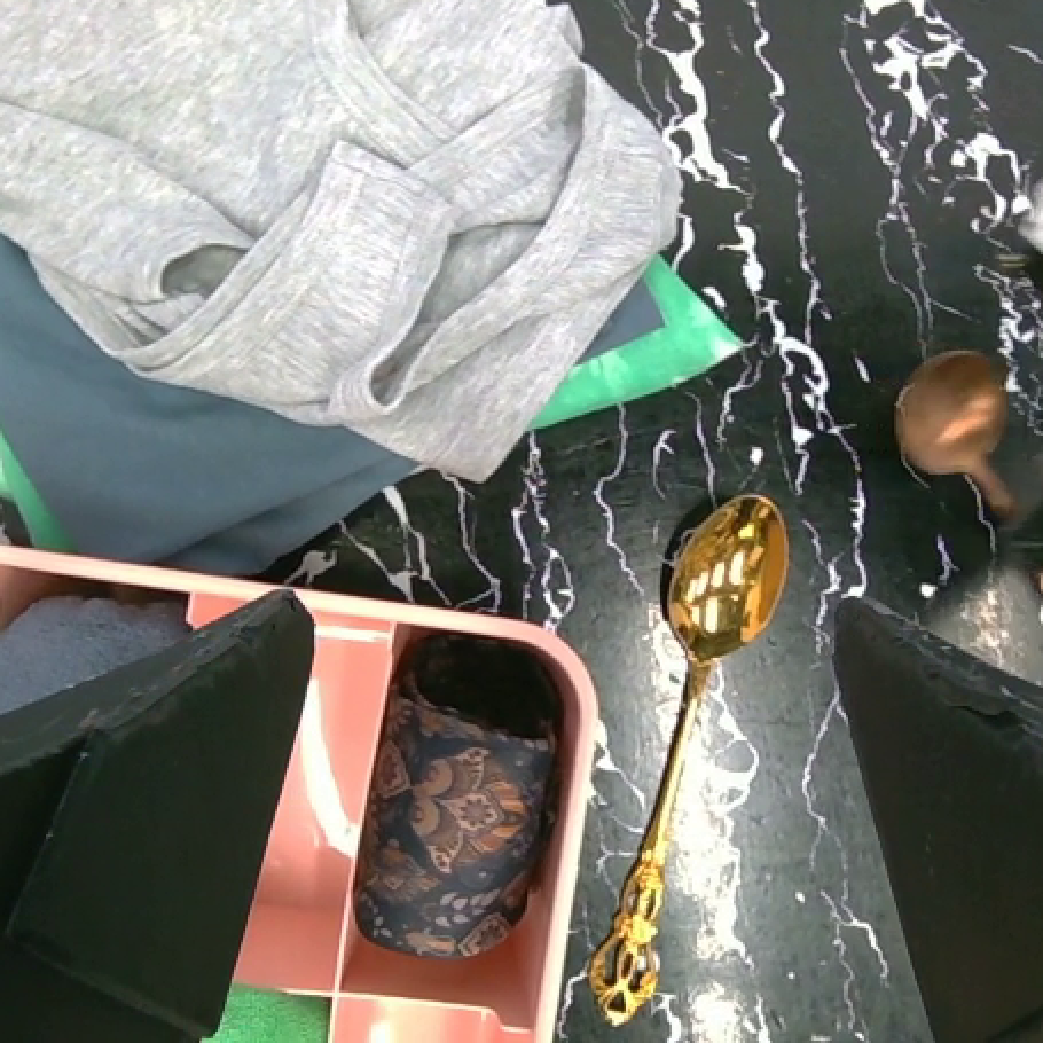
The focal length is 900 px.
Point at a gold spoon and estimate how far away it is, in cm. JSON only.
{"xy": [727, 585], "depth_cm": 33.1}
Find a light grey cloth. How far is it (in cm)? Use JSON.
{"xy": [324, 182], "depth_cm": 29.8}
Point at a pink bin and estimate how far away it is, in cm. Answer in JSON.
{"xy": [303, 945], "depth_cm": 28.9}
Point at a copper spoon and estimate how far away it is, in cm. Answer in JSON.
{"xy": [950, 402], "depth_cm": 35.3}
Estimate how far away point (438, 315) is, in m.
0.306
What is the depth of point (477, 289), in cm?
30.8
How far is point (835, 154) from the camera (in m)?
0.384
